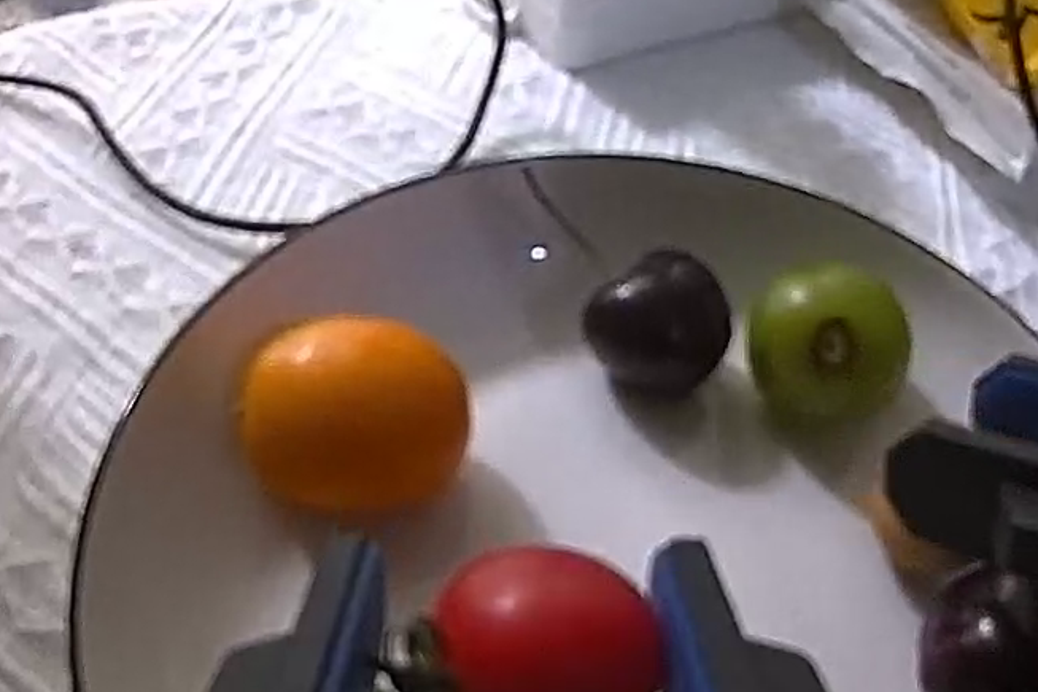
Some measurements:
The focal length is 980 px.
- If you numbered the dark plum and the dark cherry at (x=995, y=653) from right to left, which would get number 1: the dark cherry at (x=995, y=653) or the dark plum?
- The dark cherry.
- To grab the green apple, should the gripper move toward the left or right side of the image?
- Right.
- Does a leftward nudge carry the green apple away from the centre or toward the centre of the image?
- Toward the centre.
